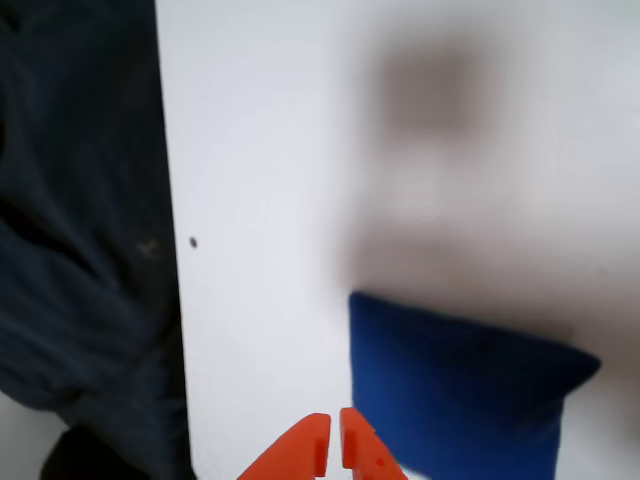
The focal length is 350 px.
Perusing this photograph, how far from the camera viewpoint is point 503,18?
117 mm

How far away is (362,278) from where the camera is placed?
185 mm

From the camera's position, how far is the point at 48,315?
40.4 centimetres

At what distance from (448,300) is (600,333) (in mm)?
58

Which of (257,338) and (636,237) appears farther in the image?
(257,338)

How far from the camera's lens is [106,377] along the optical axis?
0.51 m

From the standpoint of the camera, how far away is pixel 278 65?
167 millimetres

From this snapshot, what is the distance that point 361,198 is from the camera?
0.17m

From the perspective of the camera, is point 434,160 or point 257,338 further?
point 257,338

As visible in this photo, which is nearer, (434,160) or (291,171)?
(434,160)

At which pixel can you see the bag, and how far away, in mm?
(461, 390), 140 mm

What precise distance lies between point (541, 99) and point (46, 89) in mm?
352

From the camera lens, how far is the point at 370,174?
162mm

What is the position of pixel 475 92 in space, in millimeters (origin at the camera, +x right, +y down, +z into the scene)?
(59, -57, 129)

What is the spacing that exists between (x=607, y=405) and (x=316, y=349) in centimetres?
14.6

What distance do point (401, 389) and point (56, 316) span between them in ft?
1.40

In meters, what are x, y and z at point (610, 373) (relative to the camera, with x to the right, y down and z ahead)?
(0.119, 0.052, 0.139)

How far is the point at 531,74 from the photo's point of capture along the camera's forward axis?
0.12 metres
